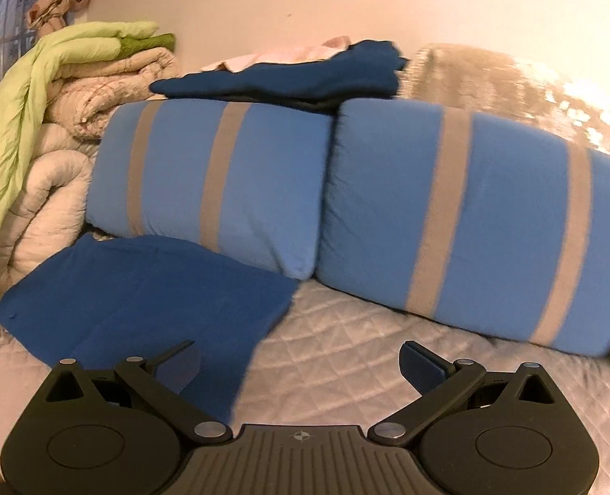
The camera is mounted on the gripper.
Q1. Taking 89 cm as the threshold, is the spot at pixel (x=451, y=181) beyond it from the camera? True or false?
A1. false

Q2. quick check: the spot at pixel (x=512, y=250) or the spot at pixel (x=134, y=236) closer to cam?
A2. the spot at pixel (x=512, y=250)

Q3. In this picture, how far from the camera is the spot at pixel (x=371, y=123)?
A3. around 42.5 cm

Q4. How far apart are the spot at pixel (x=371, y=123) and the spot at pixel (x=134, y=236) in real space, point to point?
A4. around 53.6 cm

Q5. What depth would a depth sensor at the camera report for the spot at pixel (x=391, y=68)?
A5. around 42.6 cm

